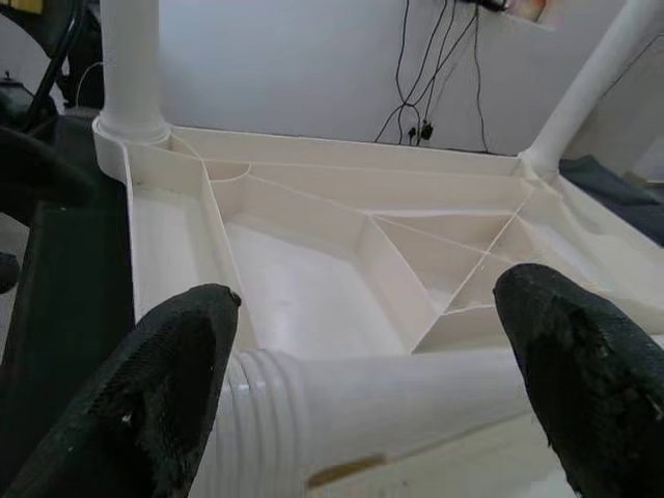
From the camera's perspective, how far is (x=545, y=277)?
0.090 metres

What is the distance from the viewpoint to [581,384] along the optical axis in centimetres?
6.9

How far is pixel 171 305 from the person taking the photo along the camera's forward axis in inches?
3.37

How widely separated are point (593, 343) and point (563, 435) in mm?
18

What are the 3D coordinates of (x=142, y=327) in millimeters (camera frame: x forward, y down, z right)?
(78, 15, -34)

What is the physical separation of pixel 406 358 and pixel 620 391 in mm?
117

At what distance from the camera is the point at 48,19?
866 millimetres

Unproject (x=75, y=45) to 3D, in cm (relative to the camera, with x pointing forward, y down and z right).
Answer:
(91.2, -42.0, -53.9)

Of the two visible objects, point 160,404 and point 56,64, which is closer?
point 160,404

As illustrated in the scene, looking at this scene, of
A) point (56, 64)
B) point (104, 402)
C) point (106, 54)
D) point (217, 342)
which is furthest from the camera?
point (56, 64)

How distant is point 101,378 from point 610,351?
78 millimetres

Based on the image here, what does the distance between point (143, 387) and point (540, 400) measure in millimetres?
71

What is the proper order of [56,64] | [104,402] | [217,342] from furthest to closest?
1. [56,64]
2. [217,342]
3. [104,402]

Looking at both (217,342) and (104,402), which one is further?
(217,342)

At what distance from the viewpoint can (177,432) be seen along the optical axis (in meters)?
0.071

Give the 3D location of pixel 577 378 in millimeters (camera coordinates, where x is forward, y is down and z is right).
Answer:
(70, 22, 41)

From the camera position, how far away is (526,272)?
0.097 m

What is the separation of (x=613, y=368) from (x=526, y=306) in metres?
0.025

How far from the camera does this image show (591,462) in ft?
0.219

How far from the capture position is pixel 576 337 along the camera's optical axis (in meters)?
0.071

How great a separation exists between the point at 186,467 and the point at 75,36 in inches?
41.68

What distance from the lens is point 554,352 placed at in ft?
0.250
